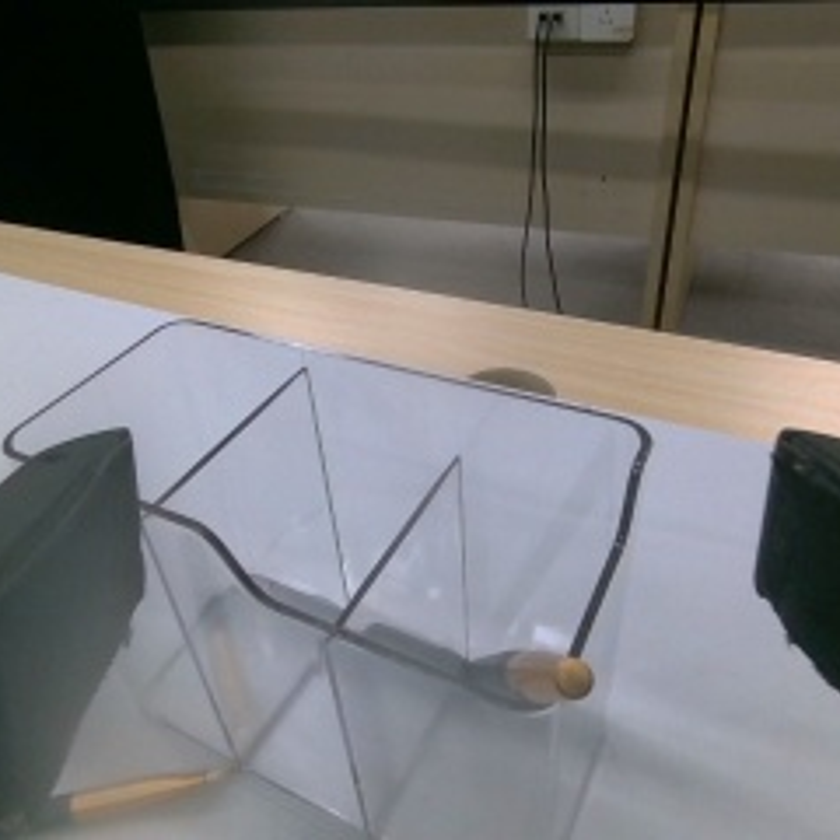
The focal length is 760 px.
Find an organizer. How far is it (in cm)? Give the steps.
Position in the image: (390, 505)
Endpoints: (263, 782), (354, 361)
Span in the image = √((354 − 263)² + (782 − 361)²) = 431 px
Real span ≈ 11.3 cm
Depth = focal length × real span / span in the image = 760 × 11.3 / 431 = 19.9 cm
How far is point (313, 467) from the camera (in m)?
0.201
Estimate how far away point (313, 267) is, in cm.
197.3
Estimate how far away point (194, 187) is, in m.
1.814
